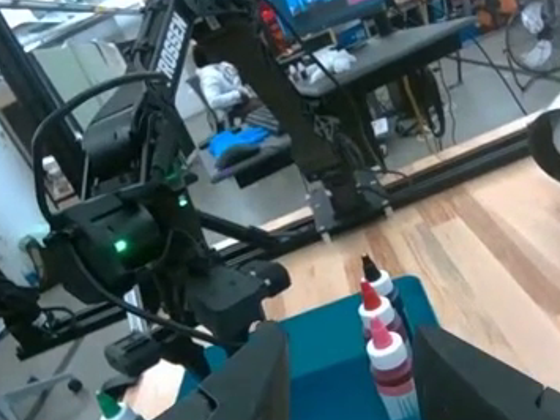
Is the pink-tipped bottle at (387, 346) positioned to the left or right of the gripper in this frame?
Right, I think.

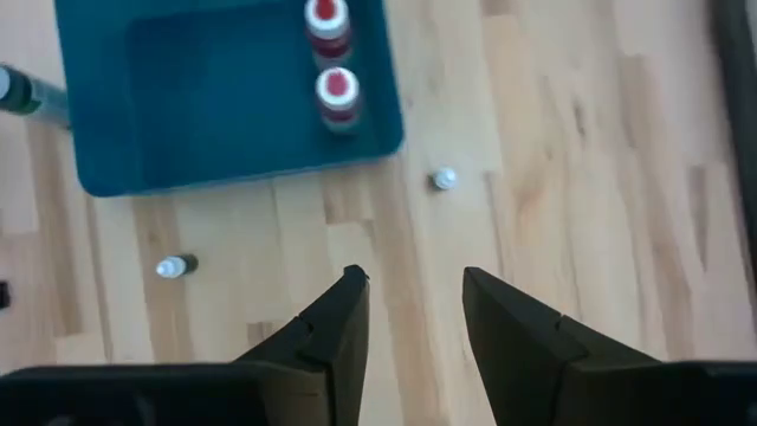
Is the red-tipped food coloring bottle at (337, 84) positioned to the left or right of the gripper in this frame?
Left, I think.

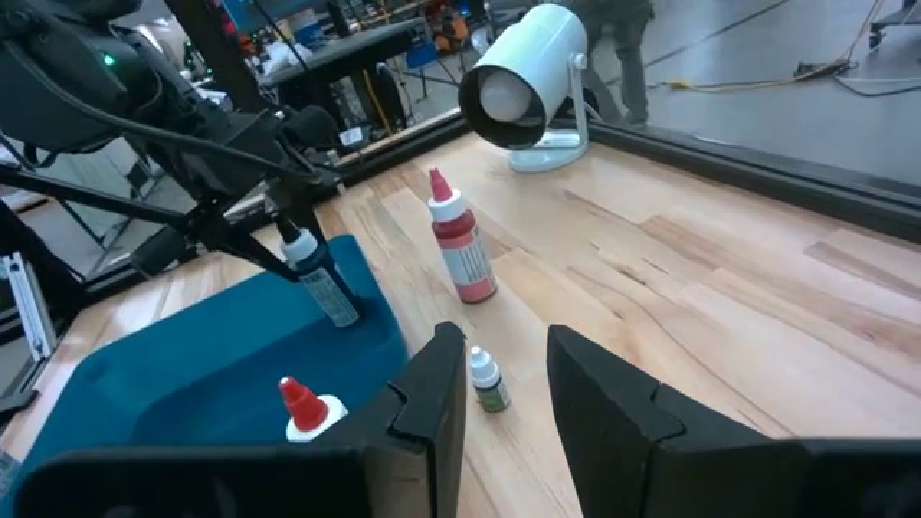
Is the red-tipped bottle at (455, 229) positioned to the left or right of the gripper in this frame?
Left, I think.

